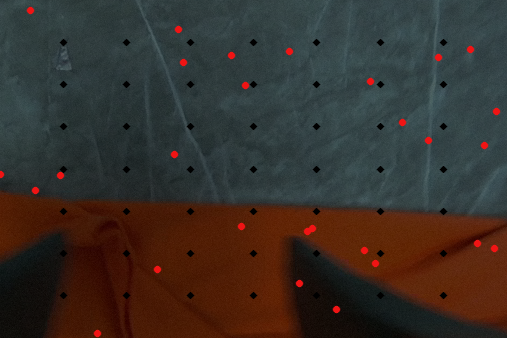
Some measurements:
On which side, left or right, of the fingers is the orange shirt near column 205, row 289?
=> right
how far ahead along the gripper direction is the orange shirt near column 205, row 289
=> 2.1 centimeters
